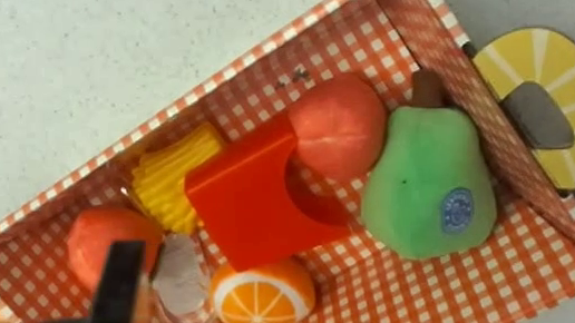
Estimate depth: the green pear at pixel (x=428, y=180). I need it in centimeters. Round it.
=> 41 cm
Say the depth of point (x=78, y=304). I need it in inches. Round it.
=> 18 in
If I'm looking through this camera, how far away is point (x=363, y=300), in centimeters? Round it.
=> 46 cm
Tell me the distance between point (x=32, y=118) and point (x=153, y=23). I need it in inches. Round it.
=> 4 in
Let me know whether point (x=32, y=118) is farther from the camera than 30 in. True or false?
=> false
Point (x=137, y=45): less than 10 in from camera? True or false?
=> false
